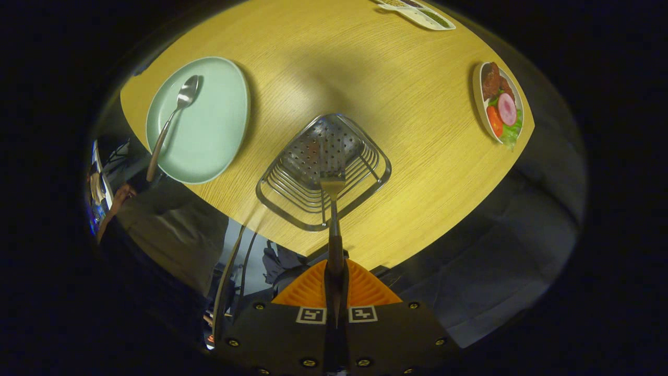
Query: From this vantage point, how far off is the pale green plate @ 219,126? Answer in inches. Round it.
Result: The pale green plate @ 219,126 sits about 7 inches away.
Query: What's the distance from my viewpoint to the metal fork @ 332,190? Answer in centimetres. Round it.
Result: The metal fork @ 332,190 sits about 17 centimetres away.
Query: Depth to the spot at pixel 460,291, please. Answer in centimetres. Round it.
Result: 44 centimetres, roughly.
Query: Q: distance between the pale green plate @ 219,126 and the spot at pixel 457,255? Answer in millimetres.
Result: Around 838 millimetres.
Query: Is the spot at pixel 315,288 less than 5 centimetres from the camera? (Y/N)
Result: N
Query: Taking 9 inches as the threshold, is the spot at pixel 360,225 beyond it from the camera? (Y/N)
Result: Y
